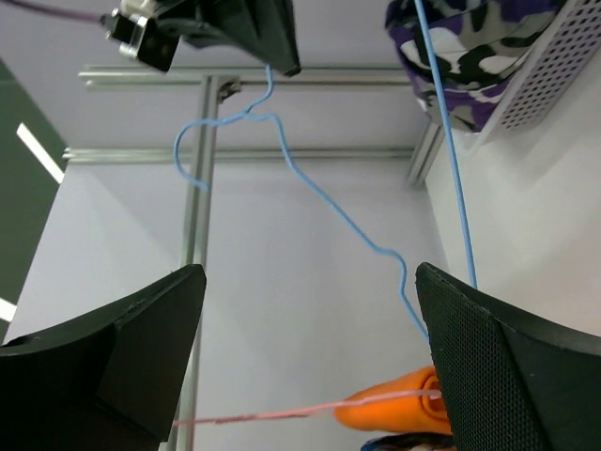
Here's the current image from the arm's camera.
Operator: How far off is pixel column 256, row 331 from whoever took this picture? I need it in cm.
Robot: 76.6 cm
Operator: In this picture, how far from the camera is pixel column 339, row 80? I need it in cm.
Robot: 69.6 cm
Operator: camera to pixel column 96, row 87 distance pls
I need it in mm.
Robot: 691 mm
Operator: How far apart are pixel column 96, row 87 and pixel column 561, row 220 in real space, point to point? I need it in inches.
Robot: 31.9 in
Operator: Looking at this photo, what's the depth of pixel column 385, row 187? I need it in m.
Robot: 0.975 m
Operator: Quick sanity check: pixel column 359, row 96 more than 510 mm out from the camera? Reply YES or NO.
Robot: YES
